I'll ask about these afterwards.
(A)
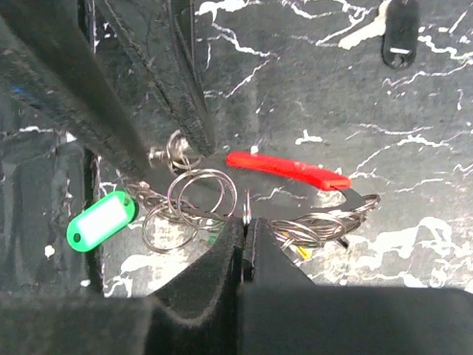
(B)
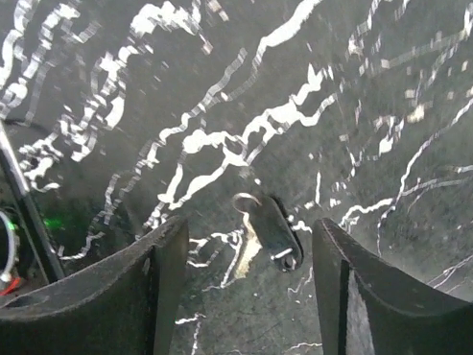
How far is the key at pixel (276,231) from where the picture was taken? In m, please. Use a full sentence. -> Measured from the camera, the key at pixel (276,231) is 0.250 meters away.
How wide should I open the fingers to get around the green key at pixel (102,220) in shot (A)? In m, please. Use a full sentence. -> A gripper closing on the green key at pixel (102,220) in shot (A) needs an opening of about 0.022 meters.
